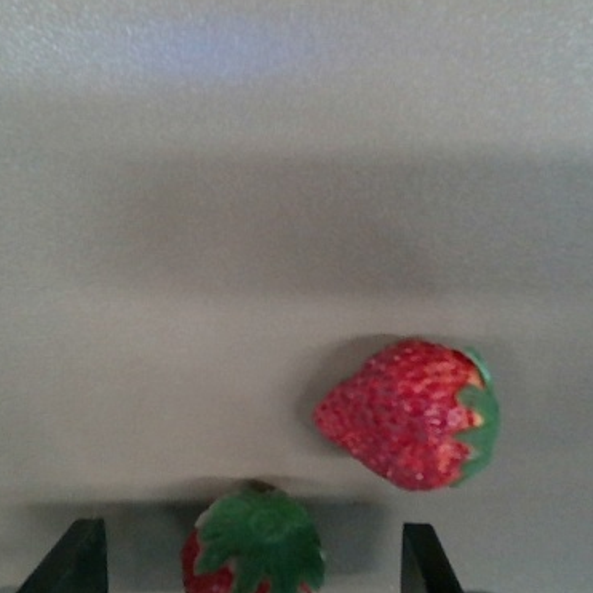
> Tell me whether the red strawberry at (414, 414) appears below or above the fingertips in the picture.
above
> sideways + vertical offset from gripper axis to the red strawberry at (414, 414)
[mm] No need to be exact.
33 to the right; 46 up
